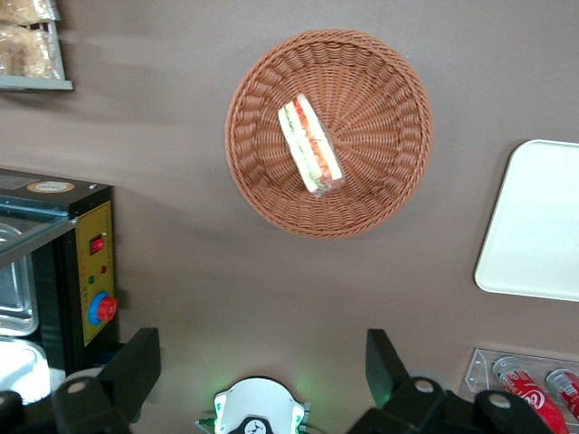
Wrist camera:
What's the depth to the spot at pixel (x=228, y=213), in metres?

about 0.605 metres

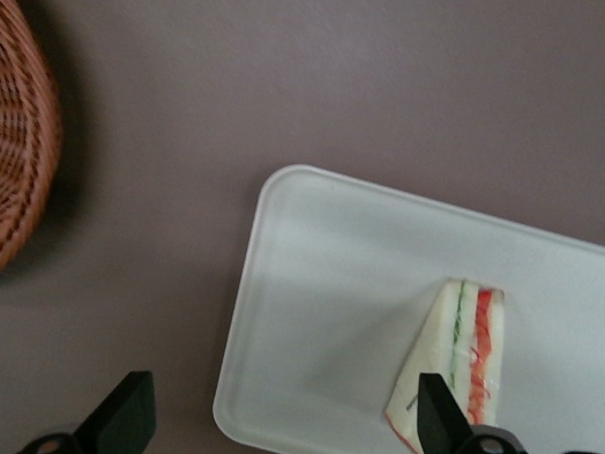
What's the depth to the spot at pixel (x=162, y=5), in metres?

about 0.337 metres

